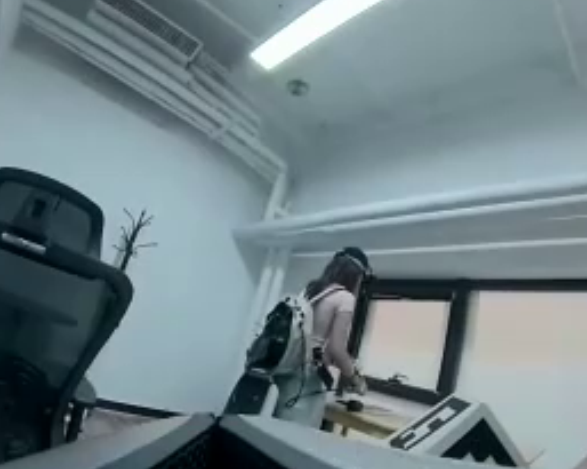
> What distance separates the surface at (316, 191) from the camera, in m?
3.667 metres.
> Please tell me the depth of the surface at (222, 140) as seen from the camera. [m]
3.449 metres.
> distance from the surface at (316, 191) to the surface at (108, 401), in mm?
2856 millimetres.
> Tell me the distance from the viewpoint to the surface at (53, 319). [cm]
63.4 centimetres.
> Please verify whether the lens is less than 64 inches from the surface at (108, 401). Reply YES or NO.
NO.
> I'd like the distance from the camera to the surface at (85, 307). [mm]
669 millimetres.
